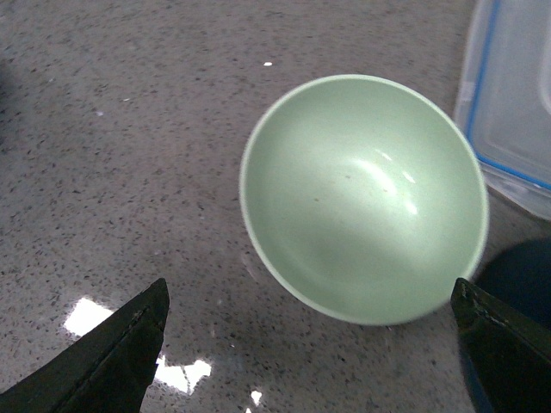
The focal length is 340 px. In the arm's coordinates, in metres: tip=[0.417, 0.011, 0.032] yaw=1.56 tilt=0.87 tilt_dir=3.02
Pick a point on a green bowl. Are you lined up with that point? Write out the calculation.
Green bowl: at (364, 197)
Going straight down, the gripper lands at: (263, 309)
Error right in the image ~ 0.062 m
Error up in the image ~ 0.070 m
Image right, in the arm's axes = (cos(yaw), sin(yaw)) = (cos(1.56), sin(1.56)) = (0.011, 1.000)
Image up, in the arm's axes = (-sin(yaw), cos(yaw)) = (-1.000, 0.011)
Move = error right * image right + error up * image up = 0.062 * (0.011, 1.000) + 0.070 * (-1.000, 0.011) = (-0.069, 0.063) m
New position = tip + move = (0.417, 0.011) + (-0.069, 0.063) = (0.348, 0.074) m
Length of the move = sqrt((-0.069)**2 + 0.063**2) = 0.093 m
Lined up (within 0.02 m)? 0.093 >= 0.02, so no
